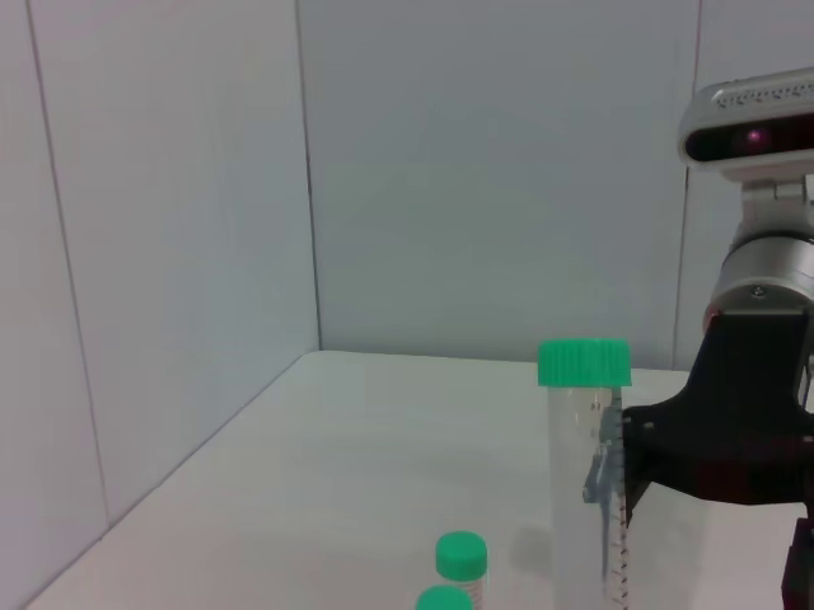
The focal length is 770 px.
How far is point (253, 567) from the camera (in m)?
0.502
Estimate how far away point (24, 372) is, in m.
0.462
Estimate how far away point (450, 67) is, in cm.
77.1
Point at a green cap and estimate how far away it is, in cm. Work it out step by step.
Location: (459, 549)
Endpoints: (436, 556), (486, 556)
Size in pixels = 486 − 436 = 50 px
Actual size ≈ 2.0 cm
Distance from the camera = focal length × actual size / size in pixels = 770 × 2.0 / 50 = 30.8 cm
